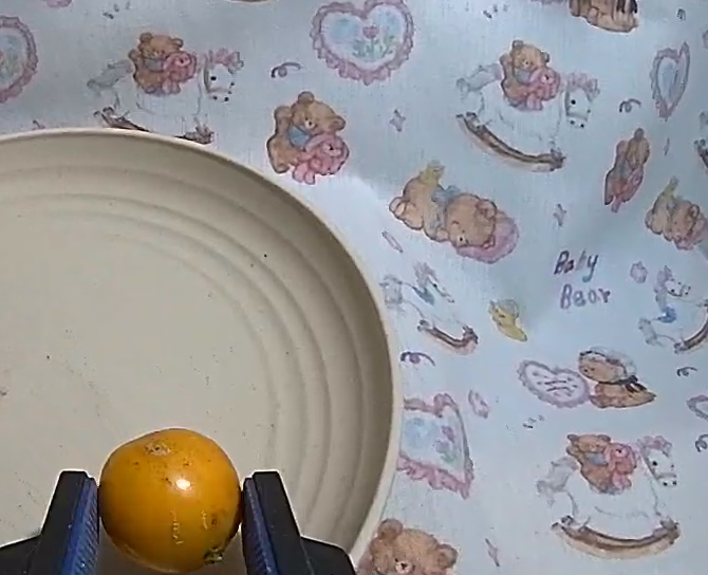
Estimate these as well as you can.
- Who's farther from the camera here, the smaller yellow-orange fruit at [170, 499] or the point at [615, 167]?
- The farther one is the point at [615, 167].
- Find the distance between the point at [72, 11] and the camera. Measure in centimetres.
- It's about 18.6 cm away.
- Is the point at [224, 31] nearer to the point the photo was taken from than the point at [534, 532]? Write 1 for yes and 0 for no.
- 0
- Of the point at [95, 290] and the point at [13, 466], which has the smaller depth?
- That would be the point at [13, 466].
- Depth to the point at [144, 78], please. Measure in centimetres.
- Approximately 21.0 cm.
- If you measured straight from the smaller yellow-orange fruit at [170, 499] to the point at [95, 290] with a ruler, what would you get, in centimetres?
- Around 8.9 cm, point to point.
